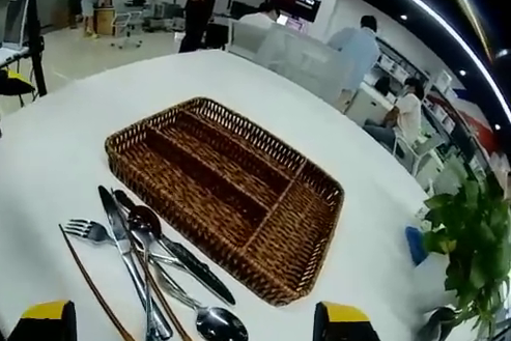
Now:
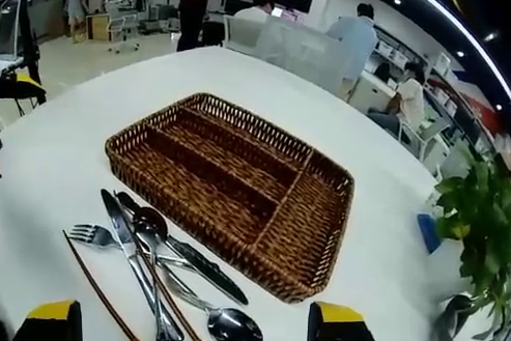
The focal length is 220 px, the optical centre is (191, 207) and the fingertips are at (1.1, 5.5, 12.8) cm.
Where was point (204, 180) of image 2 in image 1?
[199, 183]
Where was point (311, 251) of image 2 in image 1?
[298, 257]
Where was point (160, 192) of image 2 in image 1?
[156, 192]
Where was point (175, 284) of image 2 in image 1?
[166, 282]
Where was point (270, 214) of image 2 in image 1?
[260, 219]
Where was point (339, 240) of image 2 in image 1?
[325, 248]
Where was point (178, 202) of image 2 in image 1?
[174, 203]
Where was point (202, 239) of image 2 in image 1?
[194, 240]
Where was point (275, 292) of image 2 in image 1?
[261, 294]
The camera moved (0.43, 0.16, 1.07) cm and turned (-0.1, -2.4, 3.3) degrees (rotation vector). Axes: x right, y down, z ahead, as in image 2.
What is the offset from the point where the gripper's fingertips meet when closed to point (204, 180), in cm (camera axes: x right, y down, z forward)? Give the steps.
Match in image 1: (199, 183)
Lens distortion: small
Without the rotation = (199, 183) rotated by (0.1, 2.4, -3.3) degrees = (207, 182)
Parallax in x = 207 − 204 = 3 px, too small to triangulate
Depth ≈ 32.8 cm
Right of the camera = (x − centre x) × depth / focal length = (204 − 191) × 32.8 / 220 = 1.9 cm
Down from the camera = (y − centre y) × depth / focal length = (180 − 207) × 32.8 / 220 = -4.0 cm
Offset = (right, down, depth) − fingertips = (1.9, -4.0, 32.8) − (1.1, 5.5, 12.8) = (0.8, -9.5, 20.0) cm
Between the fingers? no
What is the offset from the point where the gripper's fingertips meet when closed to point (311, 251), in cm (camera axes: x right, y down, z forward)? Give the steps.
Match in image 1: (298, 257)
Lens distortion: too large to triangulate
Depth ≈ 27.3 cm
Right of the camera ≈ 16.9 cm
Down from the camera ≈ 6.2 cm
Offset = (right, down, depth) − fingertips = (16.9, 6.2, 27.3) − (1.1, 5.5, 12.8) = (15.8, 0.7, 14.5) cm
Between the fingers? no
